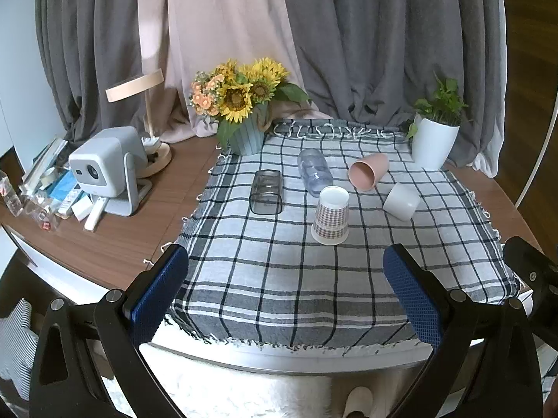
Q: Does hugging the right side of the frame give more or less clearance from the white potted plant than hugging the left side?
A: Less.
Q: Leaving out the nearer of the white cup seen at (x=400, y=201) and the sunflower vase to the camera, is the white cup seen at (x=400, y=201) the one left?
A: No.
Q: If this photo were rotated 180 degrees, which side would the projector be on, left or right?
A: Right.
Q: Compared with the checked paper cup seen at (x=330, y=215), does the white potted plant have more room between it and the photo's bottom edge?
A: Yes.
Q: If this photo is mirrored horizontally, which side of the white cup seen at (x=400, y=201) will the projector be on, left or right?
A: Right.
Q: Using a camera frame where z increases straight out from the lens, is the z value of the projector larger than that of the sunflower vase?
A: No.
